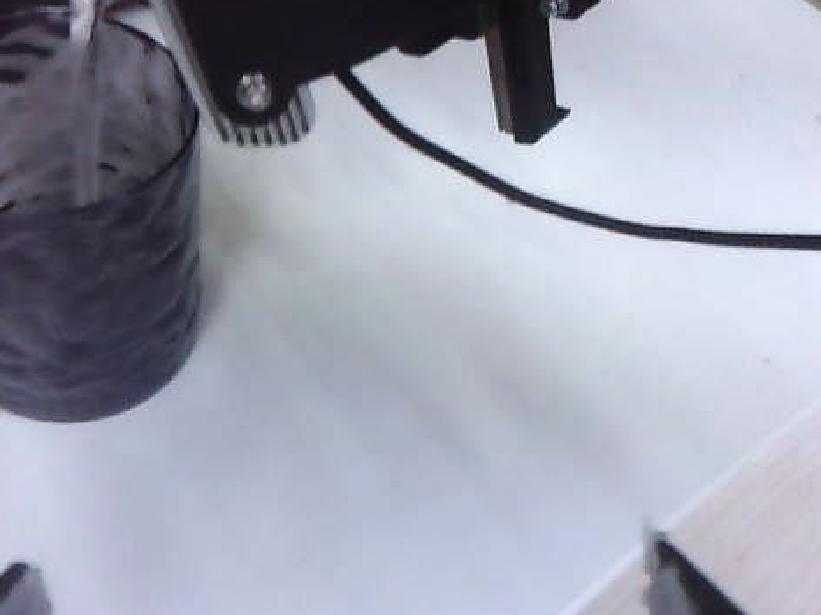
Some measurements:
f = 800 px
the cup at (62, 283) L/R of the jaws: Left
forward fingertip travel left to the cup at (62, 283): 0.10 m
